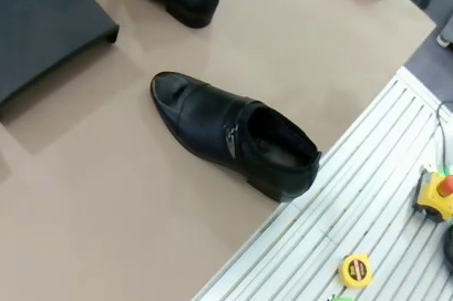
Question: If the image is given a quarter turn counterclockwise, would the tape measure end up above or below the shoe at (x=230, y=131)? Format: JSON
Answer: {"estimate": "above"}

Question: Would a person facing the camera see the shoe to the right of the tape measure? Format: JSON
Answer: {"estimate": "yes"}

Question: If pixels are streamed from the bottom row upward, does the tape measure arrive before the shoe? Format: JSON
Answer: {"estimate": "yes"}

